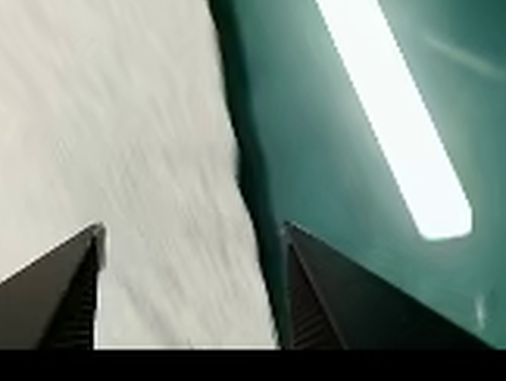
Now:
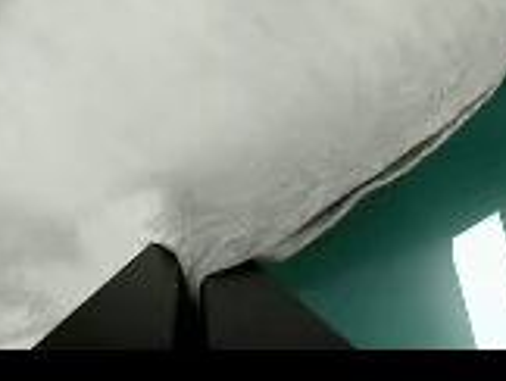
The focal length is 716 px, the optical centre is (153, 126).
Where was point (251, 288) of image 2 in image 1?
on the gripper
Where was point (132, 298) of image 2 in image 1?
on the gripper
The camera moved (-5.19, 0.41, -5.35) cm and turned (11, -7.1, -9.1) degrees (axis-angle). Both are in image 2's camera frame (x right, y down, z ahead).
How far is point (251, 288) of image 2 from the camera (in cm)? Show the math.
Same point in image 1: it moves with the camera, so can't triangulate
Depth ≈ 15.0 cm
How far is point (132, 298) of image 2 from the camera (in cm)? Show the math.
Same point in image 1: it moves with the camera, so can't triangulate
Depth ≈ 14.6 cm
